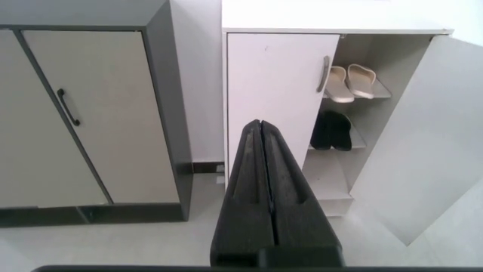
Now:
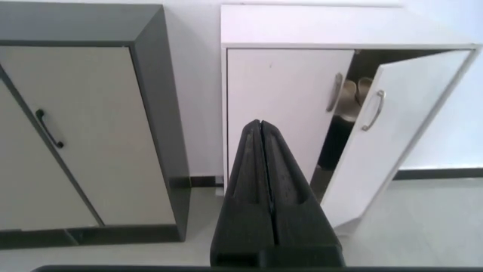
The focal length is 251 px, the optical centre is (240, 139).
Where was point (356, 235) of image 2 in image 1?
[349, 215]
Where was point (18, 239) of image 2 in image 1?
[33, 218]
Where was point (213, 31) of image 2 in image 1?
[215, 22]
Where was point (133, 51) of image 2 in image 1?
[145, 36]
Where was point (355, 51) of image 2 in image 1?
[341, 35]
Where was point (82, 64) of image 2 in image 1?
[100, 47]
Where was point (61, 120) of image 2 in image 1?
[79, 99]
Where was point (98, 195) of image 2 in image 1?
[109, 173]
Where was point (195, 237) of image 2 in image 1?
[197, 217]
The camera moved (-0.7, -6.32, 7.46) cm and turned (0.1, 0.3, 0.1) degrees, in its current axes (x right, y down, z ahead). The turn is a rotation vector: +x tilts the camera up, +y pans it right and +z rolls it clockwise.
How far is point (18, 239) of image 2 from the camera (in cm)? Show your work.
Match in image 1: (33, 218)
Lens distortion: small
Without the rotation = (33, 218) rotated by (-0.1, -0.3, -0.1) degrees = (31, 219)
Shift in y = 219 - 239 = -20 px
Pixels from centre = 219 - 139 = 80 px
Depth = (focal length · move down - pixels from centre · move ahead) / shift = (251 · (-6.32) - 80 · 7.46) / (-20) = (-1586.32 - 596.8) / (-20) = -2183.12 / (-20) = 109.2 cm
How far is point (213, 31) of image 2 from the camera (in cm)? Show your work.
Match in image 1: (215, 22)
Lens distortion: small
Without the rotation = (215, 22) rotated by (-0.1, -0.3, -0.1) degrees = (213, 23)
Shift in y = 23 - 31 = -8 px, too small to triangulate
Depth ≈ 82.4 cm
